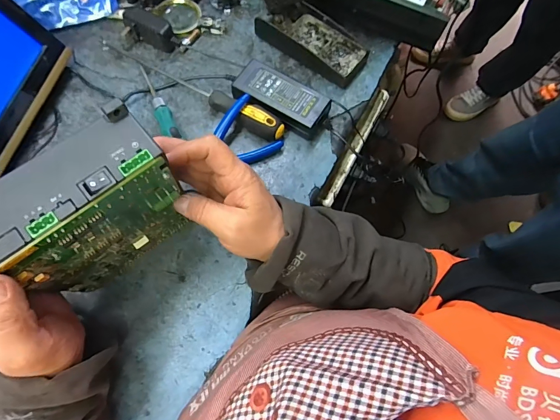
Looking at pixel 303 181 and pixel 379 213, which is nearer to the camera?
pixel 303 181

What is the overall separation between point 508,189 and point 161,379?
93.2 centimetres

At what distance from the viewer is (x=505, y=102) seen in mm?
1562

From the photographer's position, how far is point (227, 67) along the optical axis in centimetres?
51.7

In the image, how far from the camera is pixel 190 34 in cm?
52.8

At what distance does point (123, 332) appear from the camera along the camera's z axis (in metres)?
0.390

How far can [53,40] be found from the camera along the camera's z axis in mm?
462

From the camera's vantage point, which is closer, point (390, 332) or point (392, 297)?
point (390, 332)

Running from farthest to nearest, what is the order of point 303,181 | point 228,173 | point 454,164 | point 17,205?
point 454,164
point 303,181
point 228,173
point 17,205

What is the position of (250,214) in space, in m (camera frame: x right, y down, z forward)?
(-0.027, 0.004, 0.318)

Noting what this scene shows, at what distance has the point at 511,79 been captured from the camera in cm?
140.1

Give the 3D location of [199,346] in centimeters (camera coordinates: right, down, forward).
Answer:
(-8.9, 15.1, 38.6)

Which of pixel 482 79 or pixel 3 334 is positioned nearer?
pixel 3 334

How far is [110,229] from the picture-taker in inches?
11.27

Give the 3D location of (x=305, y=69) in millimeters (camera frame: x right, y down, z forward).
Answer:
(38, -208, 520)

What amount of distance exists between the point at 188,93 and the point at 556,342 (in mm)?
479

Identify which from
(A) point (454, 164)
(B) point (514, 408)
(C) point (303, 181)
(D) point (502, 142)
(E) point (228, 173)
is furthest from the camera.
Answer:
(A) point (454, 164)

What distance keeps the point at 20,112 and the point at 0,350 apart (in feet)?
1.082

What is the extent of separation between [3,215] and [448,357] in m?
0.297

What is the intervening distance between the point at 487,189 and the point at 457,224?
0.361 meters

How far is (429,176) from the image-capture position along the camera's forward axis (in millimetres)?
1245

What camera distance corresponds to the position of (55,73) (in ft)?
1.540

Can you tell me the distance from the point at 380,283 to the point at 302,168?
0.601 ft
